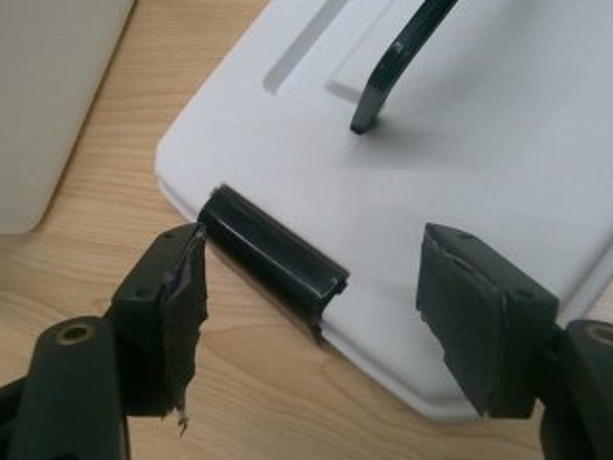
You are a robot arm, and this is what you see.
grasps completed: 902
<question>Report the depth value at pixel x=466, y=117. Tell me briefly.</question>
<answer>Looks like 0.147 meters.</answer>
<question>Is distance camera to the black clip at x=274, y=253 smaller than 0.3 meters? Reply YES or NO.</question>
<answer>YES</answer>
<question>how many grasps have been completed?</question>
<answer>902 grasps</answer>
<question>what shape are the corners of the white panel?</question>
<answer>they're rounded off rather than sharp.</answer>
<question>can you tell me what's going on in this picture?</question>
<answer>a gripper with dark, worn fingers is reaching over a white plastic panel on a wood-grain surface. the panel has a dark glossy piece on its edge and a dark handle-like bar above it. part of another pale object shows in the top left corner.</answer>
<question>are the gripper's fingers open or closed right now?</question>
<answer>open</answer>
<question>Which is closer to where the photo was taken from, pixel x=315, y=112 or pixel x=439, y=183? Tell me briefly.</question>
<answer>Pixel x=439, y=183 is in front.</answer>
